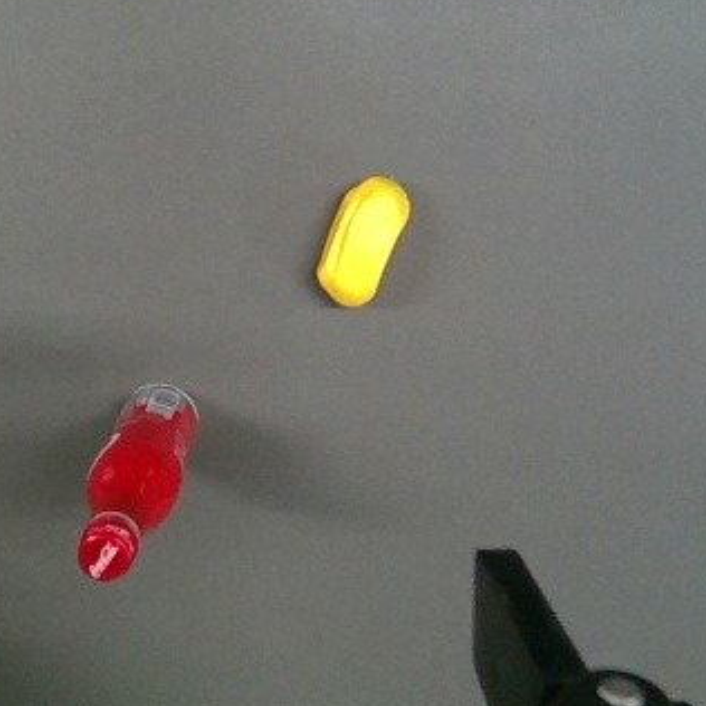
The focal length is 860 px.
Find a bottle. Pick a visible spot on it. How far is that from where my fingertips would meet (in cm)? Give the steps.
Where the fingertips would meet: at (211, 566), depth ≈ 15.5 cm
Bottle: at (132, 483), depth ≈ 45.7 cm
Forward = object depth - fingertip depth = 45.7 - 15.5 = 30.2 cm
Right of the fingertips ≈ -6.1 cm
Down from the fingertips ≈ 6.0 cm
Total distance = √(forward² + right² + down²) = √(30.2² + (-6.1)² + 6.0²) = 31.4 cm
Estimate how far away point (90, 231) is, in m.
0.569
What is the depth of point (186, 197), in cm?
56.4
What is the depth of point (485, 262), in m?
0.569
